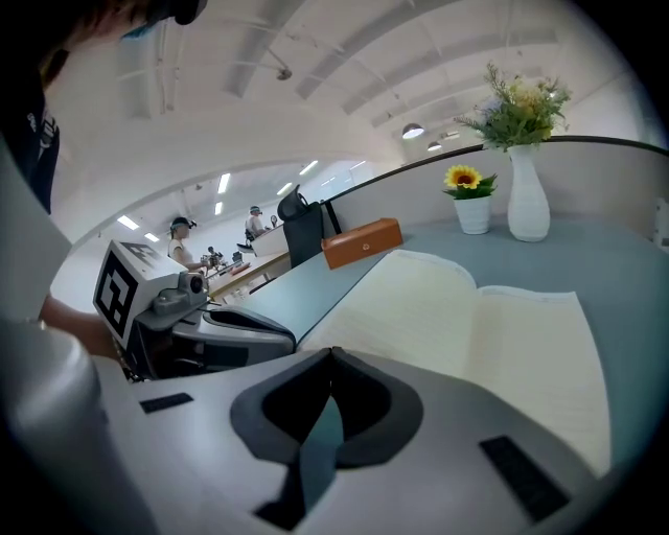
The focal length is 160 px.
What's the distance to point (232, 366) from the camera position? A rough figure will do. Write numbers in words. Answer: ten centimetres
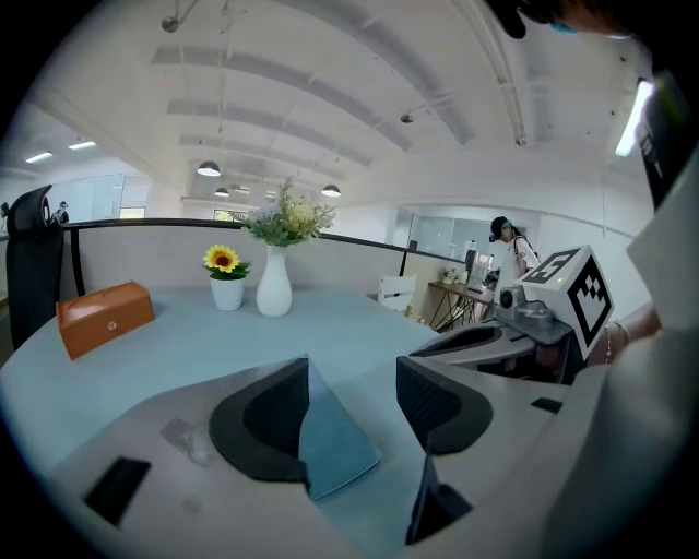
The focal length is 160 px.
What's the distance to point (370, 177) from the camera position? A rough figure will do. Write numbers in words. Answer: four hundred forty-seven centimetres
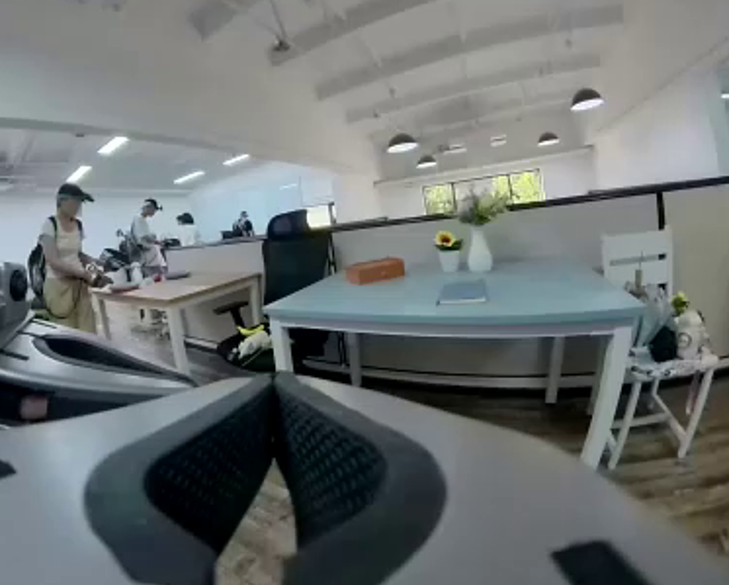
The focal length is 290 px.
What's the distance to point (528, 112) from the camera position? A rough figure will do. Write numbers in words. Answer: five hundred fifty-two centimetres
